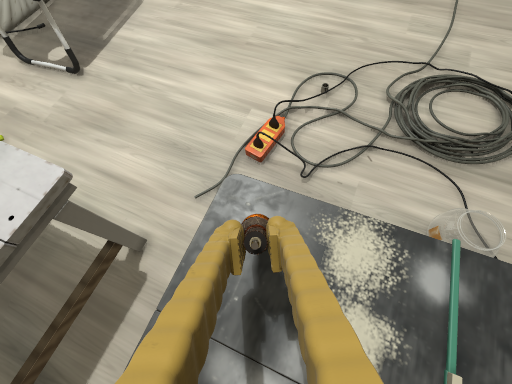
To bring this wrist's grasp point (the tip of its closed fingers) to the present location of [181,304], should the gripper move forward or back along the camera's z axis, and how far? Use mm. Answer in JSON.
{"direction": "back", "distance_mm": 118}

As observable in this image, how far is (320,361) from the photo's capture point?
0.251ft

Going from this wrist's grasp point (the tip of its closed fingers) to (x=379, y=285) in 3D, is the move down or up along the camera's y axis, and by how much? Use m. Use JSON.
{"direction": "down", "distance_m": 0.075}

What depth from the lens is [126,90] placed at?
0.90m

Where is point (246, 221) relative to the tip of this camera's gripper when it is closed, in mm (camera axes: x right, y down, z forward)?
(-10, -16, 21)

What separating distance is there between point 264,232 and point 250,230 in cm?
1.4

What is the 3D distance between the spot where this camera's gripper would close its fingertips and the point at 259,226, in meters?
0.02

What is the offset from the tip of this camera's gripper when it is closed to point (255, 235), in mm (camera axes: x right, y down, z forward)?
(0, -7, -12)

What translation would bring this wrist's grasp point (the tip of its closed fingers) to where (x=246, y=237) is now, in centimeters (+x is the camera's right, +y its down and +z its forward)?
(-0.9, -0.5, -1.2)

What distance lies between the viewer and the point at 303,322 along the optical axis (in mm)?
98

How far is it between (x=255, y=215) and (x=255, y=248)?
6.0cm

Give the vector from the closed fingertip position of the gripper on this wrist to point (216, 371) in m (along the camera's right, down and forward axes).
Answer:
(-0.047, 0.167, 0.057)

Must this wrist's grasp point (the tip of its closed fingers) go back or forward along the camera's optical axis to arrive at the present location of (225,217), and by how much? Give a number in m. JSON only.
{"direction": "forward", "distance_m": 0.136}

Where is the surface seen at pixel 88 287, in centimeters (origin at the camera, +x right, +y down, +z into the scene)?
(-36.3, 20.7, 52.5)

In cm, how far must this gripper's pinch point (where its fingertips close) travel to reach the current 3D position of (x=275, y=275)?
12.1

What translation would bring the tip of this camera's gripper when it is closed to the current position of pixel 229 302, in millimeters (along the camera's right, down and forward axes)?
(-35, 99, 87)

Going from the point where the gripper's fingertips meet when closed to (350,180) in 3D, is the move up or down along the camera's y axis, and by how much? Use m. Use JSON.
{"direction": "up", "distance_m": 0.079}

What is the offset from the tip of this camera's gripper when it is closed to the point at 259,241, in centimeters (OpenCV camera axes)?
(0.3, -0.2, -1.7)

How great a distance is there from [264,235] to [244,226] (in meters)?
0.03

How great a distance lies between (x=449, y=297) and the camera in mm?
302
